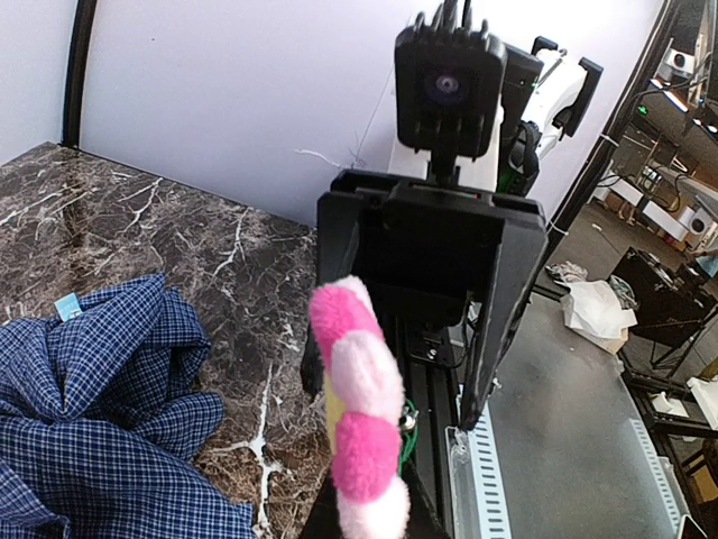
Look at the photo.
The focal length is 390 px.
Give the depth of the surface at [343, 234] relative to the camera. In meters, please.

The camera is 0.150 meters from the surface at [343, 234].

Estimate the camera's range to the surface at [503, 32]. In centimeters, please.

It's about 51.0 centimeters away.

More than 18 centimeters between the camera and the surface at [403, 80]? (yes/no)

no

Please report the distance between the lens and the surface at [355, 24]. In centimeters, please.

About 52.9 centimeters.

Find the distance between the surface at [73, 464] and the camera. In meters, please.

0.165 meters from the camera.

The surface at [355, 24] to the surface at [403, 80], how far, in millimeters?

Approximately 509 millimeters.

